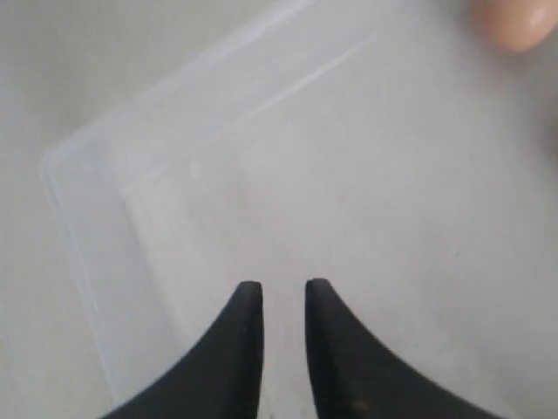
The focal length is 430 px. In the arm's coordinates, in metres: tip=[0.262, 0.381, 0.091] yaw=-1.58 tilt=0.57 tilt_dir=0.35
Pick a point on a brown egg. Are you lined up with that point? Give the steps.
Brown egg: at (516, 25)
Spot straight below the gripper: (322, 292)
Error right in the picture ≈ 0.097 m
Error up in the picture ≈ 0.130 m
Picture right, in the arm's axes = (cos(yaw), sin(yaw)) = (cos(-1.58), sin(-1.58)) = (-0.009, -1.000)
Picture up, in the arm's axes = (-sin(yaw), cos(yaw)) = (1.000, -0.009)
Move = error right * picture right + error up * picture up = 0.097 * (-0.009, -1.000) + 0.130 * (1.000, -0.009) = (0.129, -0.098) m
New position = tip + move = (0.262, 0.381) + (0.129, -0.098) = (0.391, 0.283) m
Distance to move = sqrt(0.129^2 + (-0.098)^2) = 0.162 m
Lined up (within 0.02 m)? 0.162 >= 0.02, so no
